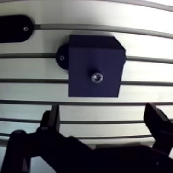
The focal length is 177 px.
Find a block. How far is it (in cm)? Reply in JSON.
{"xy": [82, 64], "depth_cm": 22.9}
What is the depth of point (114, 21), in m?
0.26
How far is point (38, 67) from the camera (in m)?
0.31
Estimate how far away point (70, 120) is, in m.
0.37
